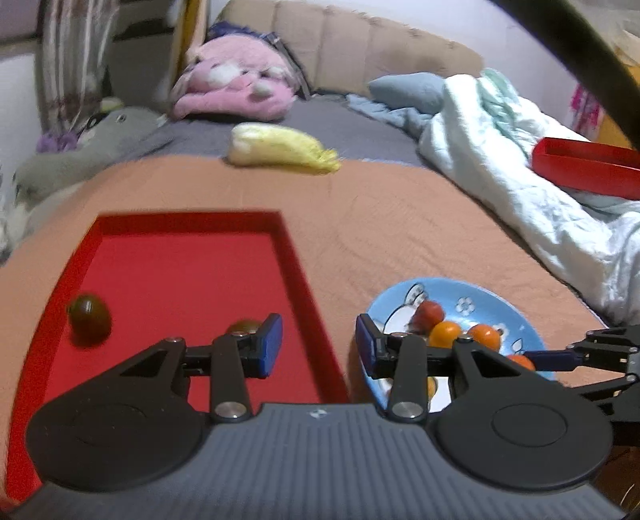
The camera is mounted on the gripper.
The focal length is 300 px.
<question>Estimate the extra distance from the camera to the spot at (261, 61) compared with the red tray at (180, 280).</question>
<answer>roughly 74.9 centimeters</answer>
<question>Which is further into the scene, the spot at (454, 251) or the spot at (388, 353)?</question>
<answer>the spot at (454, 251)</answer>
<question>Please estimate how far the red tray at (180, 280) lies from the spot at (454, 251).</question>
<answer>roughly 35.9 centimeters</answer>
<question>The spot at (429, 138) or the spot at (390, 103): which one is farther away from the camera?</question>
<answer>the spot at (390, 103)</answer>
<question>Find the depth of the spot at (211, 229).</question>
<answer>roughly 34.7 centimeters</answer>
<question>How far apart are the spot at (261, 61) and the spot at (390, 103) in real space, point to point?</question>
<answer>roughly 61.6 centimeters</answer>
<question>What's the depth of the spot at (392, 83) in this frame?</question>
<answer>roughly 121.0 centimeters</answer>
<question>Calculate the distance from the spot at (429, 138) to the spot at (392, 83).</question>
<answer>roughly 68.5 centimeters</answer>
